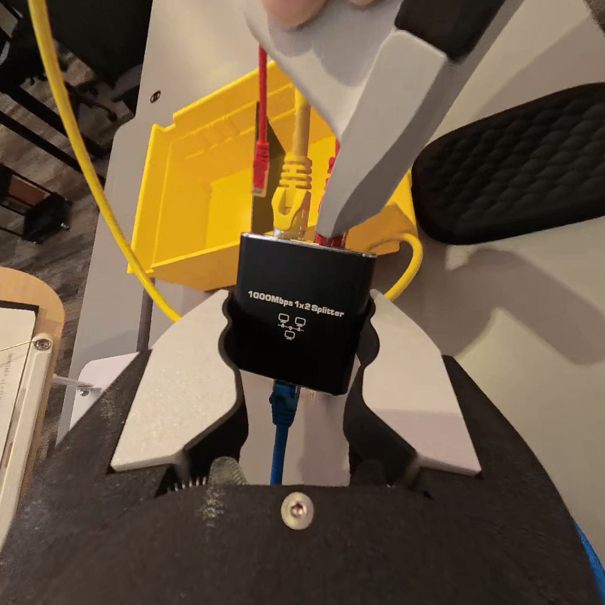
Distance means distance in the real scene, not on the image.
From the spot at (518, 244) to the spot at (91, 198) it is 2621 millimeters.
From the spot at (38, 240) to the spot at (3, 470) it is 2718 millimeters.
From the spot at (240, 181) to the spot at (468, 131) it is 292 millimeters.
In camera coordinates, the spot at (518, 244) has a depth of 258 millimeters.
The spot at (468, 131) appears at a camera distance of 289 millimeters.
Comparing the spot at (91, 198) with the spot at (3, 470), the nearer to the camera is the spot at (3, 470).
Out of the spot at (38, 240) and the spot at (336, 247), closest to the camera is the spot at (336, 247).
